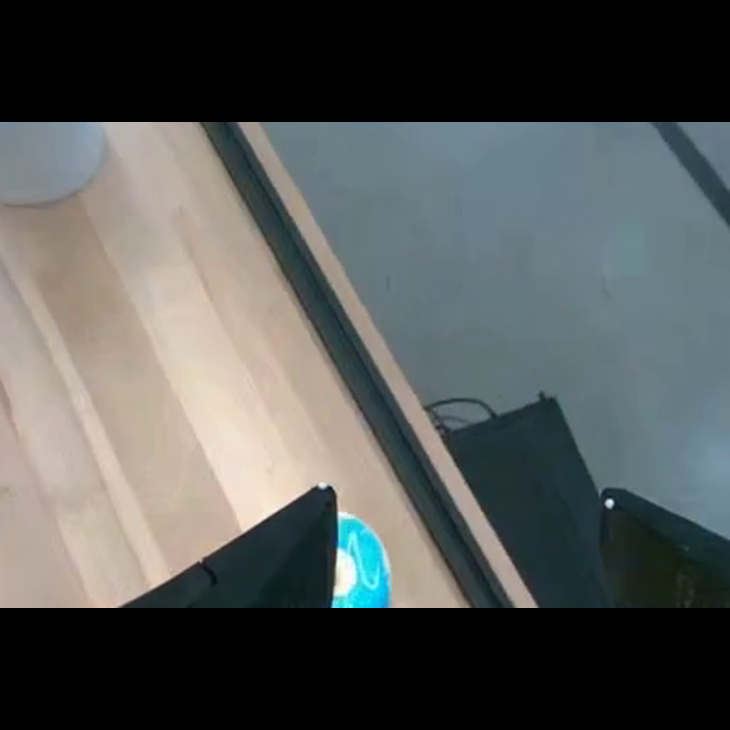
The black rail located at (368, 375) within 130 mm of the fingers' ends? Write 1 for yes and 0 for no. 0
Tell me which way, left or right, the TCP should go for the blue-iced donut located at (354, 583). To bring the tool in line with the blue-iced donut located at (354, 583), nudge it left.
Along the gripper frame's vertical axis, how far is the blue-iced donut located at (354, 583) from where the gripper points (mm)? Measured in the wrist cam image, the blue-iced donut located at (354, 583)'s vertical distance from the end effector's aim line is 145 mm down.
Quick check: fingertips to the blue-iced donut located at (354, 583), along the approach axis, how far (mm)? The blue-iced donut located at (354, 583) lies ahead of the gripper tips, along the gripper axis, by 189 mm.
